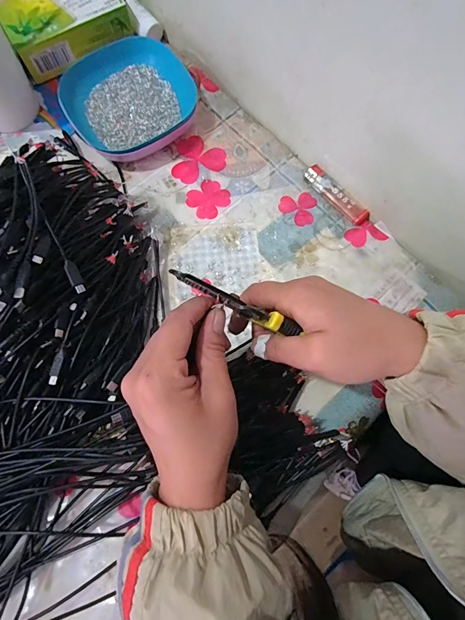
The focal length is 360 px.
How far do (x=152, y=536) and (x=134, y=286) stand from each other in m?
0.214

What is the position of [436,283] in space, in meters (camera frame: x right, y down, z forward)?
(0.214, -0.028, 0.381)

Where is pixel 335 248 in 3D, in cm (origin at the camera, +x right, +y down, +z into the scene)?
(11.2, -6.6, 39.4)

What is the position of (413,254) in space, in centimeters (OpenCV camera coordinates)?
(19.3, -5.9, 38.8)

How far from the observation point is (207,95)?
450mm

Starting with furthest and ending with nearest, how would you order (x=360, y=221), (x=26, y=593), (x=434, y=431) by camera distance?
1. (x=360, y=221)
2. (x=26, y=593)
3. (x=434, y=431)

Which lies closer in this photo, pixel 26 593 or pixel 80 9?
pixel 26 593

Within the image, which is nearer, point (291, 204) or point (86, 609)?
point (86, 609)

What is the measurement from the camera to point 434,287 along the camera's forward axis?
38.0 centimetres

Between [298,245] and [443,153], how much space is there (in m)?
0.153

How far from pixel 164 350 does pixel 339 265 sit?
0.239 meters

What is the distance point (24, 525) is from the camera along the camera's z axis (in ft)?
0.971

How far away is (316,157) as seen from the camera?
0.408m

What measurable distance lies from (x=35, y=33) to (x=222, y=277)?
349 mm

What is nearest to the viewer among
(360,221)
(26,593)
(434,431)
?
(434,431)

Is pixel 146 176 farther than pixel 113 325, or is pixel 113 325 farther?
pixel 146 176

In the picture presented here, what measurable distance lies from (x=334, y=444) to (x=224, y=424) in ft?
0.440

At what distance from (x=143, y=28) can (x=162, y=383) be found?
18.14 inches

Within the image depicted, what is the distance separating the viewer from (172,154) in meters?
0.427

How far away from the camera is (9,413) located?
304 mm

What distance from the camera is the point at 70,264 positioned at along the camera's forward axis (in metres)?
0.309

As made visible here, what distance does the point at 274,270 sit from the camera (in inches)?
15.20

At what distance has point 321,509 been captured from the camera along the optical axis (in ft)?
2.551
